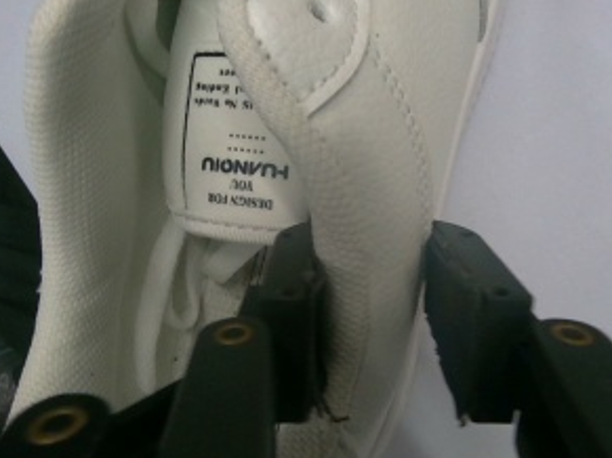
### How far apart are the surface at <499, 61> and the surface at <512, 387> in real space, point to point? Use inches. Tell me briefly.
approx 5.2 inches

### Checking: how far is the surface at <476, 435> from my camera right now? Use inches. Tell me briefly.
The surface at <476, 435> sits about 5.9 inches away.

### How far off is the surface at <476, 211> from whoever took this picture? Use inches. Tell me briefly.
Somewhere near 6.2 inches.

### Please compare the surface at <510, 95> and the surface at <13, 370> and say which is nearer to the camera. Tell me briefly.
The surface at <510, 95>.

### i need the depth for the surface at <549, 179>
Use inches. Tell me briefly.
About 6.0 inches from the camera.

